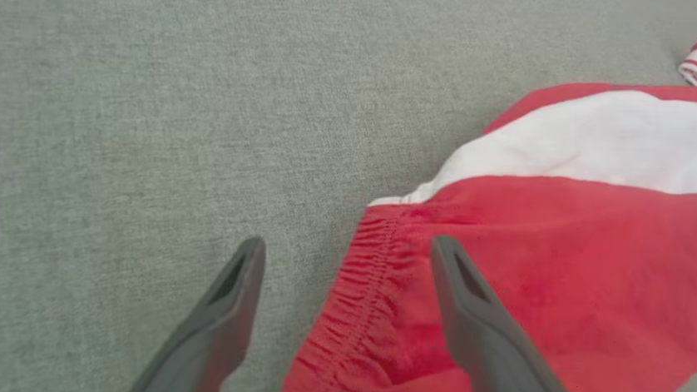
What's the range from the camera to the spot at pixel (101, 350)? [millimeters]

113

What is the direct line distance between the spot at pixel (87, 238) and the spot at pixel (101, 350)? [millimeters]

35

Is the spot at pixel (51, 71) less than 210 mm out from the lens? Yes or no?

Yes

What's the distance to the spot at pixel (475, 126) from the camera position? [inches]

8.2

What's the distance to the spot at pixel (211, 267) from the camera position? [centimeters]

13.4

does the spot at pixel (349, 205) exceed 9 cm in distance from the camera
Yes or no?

Yes

